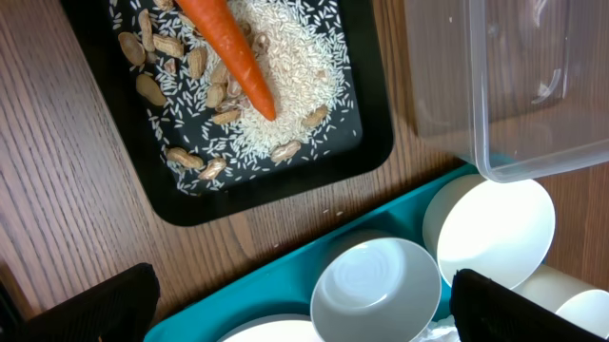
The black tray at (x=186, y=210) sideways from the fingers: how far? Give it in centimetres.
9.3cm left
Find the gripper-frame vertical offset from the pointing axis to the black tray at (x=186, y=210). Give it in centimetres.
6.3cm down
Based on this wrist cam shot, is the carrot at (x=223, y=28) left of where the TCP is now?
yep
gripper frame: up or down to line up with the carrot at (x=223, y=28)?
up
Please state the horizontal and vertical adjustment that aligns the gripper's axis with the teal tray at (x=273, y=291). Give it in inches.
1.2in left / 6.4in down
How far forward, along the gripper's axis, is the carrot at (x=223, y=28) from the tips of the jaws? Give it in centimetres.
15.2cm
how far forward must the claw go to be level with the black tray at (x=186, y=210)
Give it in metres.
0.134m
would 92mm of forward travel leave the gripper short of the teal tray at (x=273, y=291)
yep
